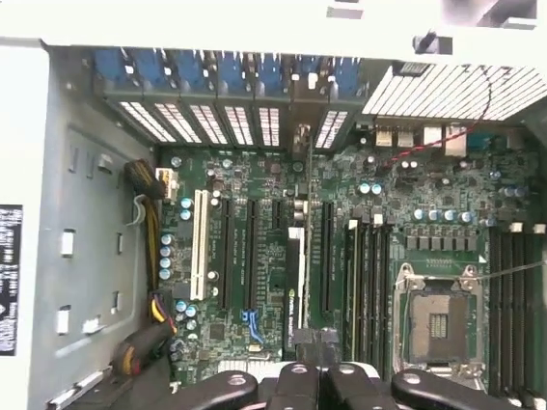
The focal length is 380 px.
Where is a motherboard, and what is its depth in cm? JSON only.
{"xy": [357, 244], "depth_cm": 30.8}
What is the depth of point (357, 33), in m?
0.171
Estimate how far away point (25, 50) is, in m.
0.166
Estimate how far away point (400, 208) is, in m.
0.319
